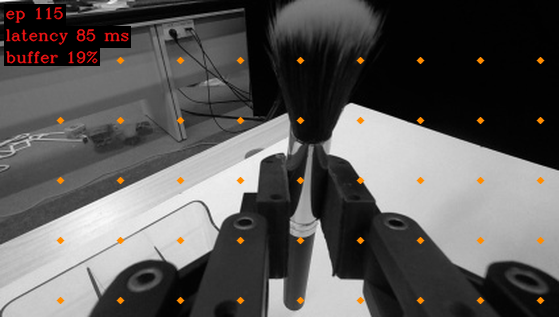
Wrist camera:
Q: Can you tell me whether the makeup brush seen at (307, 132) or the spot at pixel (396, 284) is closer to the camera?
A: the spot at pixel (396, 284)
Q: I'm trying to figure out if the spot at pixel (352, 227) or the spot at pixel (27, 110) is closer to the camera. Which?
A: the spot at pixel (352, 227)
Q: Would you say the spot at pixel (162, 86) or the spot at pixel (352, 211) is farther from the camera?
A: the spot at pixel (162, 86)
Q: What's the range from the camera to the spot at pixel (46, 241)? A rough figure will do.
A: 35 centimetres
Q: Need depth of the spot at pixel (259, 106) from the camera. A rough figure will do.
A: 165 centimetres
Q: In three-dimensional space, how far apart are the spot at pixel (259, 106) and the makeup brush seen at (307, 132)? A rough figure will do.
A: 160 centimetres
